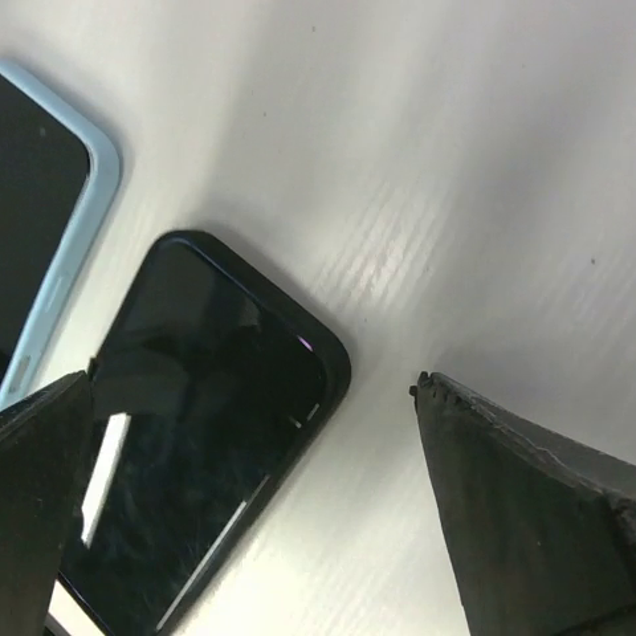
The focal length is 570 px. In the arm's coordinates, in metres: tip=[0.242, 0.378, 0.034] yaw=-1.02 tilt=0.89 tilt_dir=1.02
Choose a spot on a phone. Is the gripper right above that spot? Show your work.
Phone: at (211, 398)
Where the gripper would land: (282, 372)
Error right in the image ≈ -0.024 m
Error up in the image ≈ -0.011 m
Image right, in the arm's axes = (cos(yaw), sin(yaw)) = (cos(-1.02), sin(-1.02)) = (0.523, -0.852)
Image up, in the arm's axes = (-sin(yaw), cos(yaw)) = (0.852, 0.523)
Move = error right × image right + error up × image up = -0.024 × (0.523, -0.852) + (-0.011) × (0.852, 0.523) = (-0.022, 0.015) m
Goal = tip + move = (0.242, 0.378) + (-0.022, 0.015) = (0.220, 0.393) m
Length of the move = √((-0.022)² + 0.015²) = 0.027 m
Lined up (within 0.02 m)? 0.027 ≥ 0.02, so no
